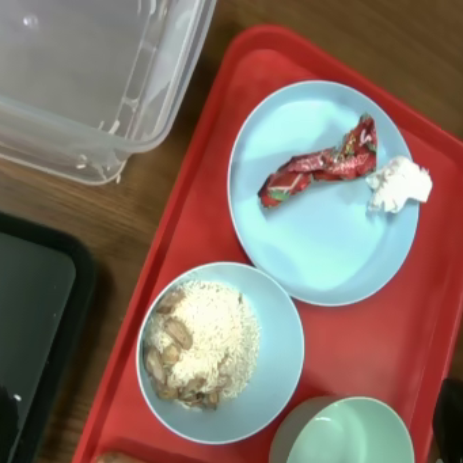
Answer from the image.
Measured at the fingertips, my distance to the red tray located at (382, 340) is 13.3 in.
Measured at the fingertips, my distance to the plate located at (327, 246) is 11.7 in.
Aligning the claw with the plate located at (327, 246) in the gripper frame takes 3.5 in to the right and 3.7 in down.
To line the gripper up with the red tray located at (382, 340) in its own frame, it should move 5.6 in to the right and 7.1 in down.
